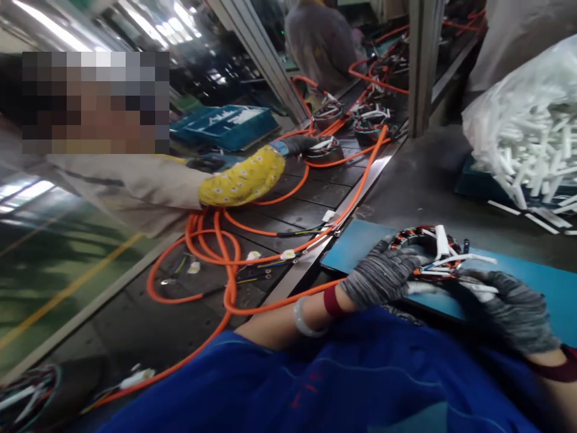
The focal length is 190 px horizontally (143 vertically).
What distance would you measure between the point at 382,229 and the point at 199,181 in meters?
0.479

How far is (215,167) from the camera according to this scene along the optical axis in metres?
0.876

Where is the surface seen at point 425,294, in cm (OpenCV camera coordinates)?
(22.8, 17.9, 26.7)

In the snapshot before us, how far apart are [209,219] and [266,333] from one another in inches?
22.04

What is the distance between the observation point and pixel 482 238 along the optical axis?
0.264m

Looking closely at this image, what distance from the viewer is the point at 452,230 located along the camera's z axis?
0.303 metres

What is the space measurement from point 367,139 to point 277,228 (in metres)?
0.480

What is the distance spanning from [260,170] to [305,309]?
1.448 feet

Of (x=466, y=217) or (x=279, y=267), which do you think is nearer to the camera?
(x=466, y=217)

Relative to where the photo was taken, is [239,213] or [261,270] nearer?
[261,270]

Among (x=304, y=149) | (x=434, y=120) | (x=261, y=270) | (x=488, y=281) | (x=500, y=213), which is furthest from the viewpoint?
(x=434, y=120)

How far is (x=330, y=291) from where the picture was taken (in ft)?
0.899

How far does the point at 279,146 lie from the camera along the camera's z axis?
21.17 inches

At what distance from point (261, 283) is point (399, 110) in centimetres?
85.0

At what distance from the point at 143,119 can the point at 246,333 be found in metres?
0.806

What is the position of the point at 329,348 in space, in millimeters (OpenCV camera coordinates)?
(53, 229, 241)

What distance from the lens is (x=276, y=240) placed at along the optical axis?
52.8 centimetres

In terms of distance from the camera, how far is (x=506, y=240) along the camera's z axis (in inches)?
9.53

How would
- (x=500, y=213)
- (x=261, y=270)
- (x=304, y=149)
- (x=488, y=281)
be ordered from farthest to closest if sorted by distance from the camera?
(x=304, y=149)
(x=261, y=270)
(x=500, y=213)
(x=488, y=281)

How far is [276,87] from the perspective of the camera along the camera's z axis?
0.765 meters

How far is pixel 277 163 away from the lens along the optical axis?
0.553m

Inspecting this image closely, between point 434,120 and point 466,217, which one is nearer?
point 466,217

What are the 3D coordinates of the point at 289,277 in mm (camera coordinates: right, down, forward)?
(6, 180, 440)
